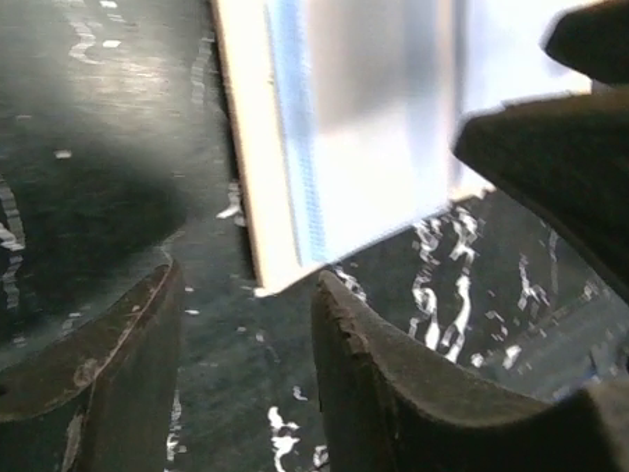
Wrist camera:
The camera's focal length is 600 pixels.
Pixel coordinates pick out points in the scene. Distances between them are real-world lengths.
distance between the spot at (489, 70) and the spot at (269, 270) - 104 mm
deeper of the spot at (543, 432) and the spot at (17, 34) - the spot at (17, 34)
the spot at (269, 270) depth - 189 mm
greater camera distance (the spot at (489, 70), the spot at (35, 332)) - the spot at (489, 70)
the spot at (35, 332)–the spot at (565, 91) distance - 210 mm
